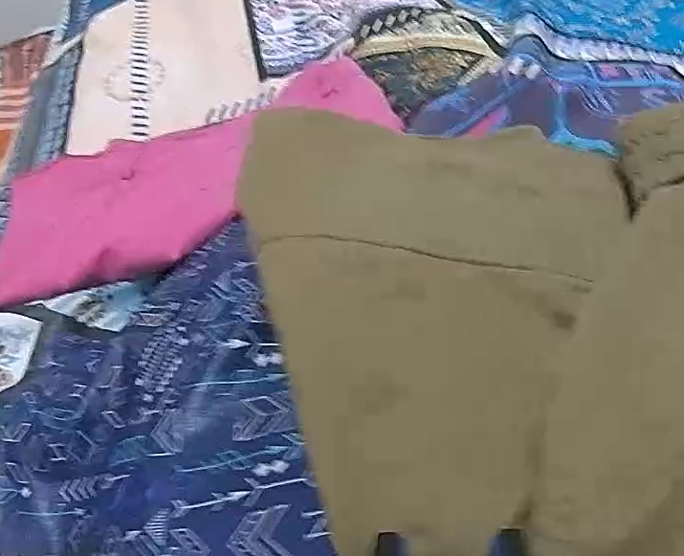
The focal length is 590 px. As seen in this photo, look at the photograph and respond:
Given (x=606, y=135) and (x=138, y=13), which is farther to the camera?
(x=138, y=13)

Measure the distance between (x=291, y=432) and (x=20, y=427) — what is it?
0.149m

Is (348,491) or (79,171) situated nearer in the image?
(348,491)

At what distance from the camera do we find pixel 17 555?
0.193m

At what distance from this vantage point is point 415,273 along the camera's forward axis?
16.2cm

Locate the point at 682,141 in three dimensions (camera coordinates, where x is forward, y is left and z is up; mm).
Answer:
(187, -120, 56)

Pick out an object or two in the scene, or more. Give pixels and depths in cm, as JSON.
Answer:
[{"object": "patchwork bedspread", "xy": [106, 457], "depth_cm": 21.1}]

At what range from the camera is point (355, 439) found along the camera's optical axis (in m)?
0.133

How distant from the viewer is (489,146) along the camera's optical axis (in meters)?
0.212

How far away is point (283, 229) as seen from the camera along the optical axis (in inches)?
6.89

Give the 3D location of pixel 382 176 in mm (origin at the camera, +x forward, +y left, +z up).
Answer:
(192, -12, 34)

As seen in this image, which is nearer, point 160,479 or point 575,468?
point 575,468

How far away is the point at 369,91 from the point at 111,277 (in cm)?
18.2

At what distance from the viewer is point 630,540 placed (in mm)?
98

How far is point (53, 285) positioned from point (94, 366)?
0.082 metres

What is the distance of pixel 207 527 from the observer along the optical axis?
141mm

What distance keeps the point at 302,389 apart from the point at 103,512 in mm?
92

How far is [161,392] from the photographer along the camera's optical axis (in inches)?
7.98
